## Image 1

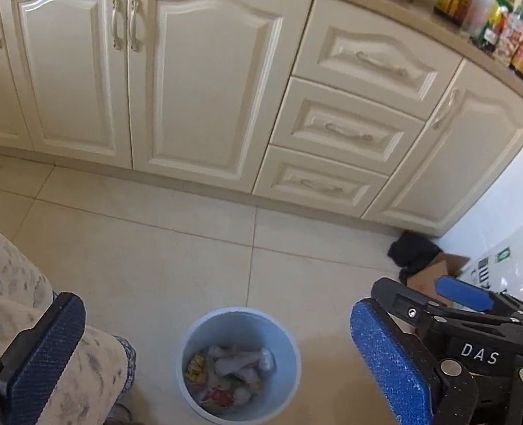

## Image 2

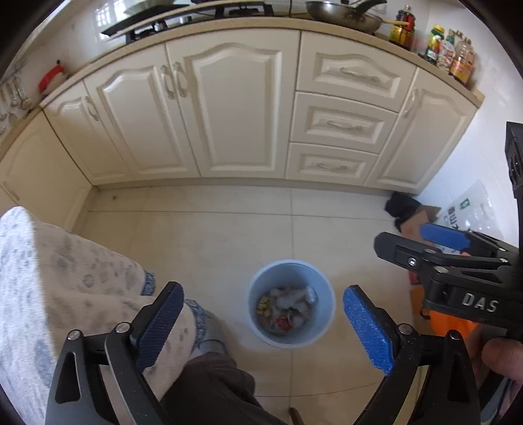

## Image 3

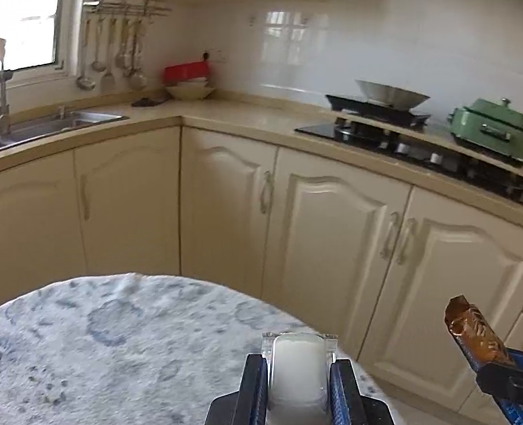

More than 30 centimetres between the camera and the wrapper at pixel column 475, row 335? Nope
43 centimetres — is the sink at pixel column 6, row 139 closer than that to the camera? Nope
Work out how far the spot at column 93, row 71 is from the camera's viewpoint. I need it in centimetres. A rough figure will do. 137
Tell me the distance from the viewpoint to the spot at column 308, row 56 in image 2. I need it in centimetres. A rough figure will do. 40
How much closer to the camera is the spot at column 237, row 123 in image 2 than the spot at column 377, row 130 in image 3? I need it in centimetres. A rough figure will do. 44
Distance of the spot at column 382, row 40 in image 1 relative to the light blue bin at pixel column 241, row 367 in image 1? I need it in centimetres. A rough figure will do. 77
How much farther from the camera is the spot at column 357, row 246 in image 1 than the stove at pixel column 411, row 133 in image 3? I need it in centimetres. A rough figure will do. 17
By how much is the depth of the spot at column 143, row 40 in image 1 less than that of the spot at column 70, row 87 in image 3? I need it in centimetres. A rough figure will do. 67
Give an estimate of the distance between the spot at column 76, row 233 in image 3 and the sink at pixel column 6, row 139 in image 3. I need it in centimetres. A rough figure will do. 41
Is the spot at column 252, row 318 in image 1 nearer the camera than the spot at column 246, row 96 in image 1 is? Yep
